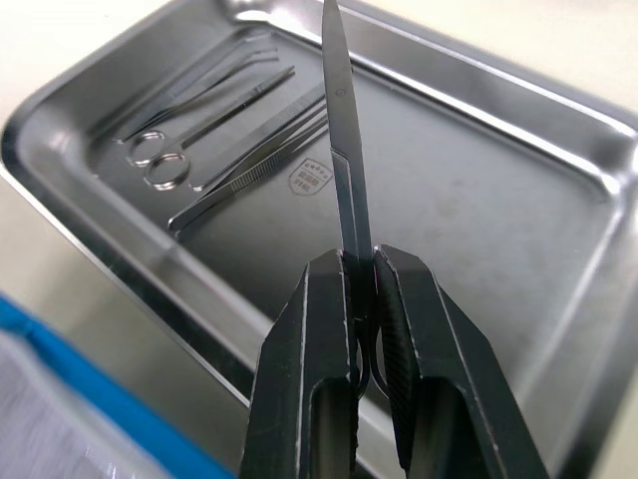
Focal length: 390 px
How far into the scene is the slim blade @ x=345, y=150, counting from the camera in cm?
9.9 cm.
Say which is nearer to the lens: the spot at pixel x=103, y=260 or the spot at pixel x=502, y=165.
The spot at pixel x=103, y=260.
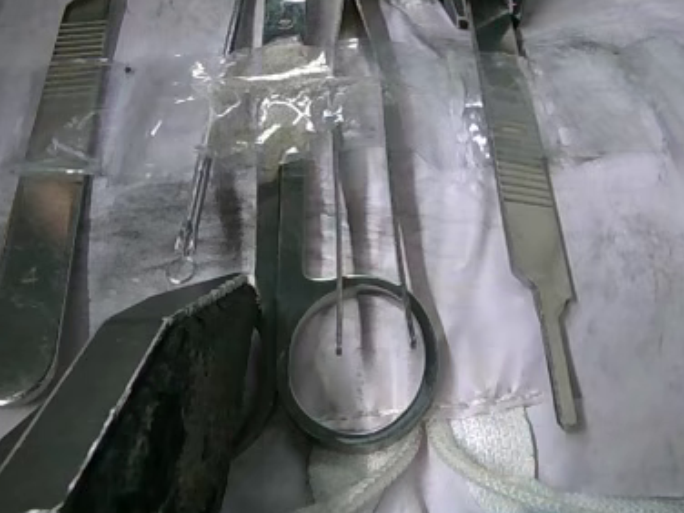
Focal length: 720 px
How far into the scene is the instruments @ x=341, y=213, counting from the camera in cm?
11.3 cm.
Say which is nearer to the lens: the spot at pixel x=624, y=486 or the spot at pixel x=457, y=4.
The spot at pixel x=624, y=486.
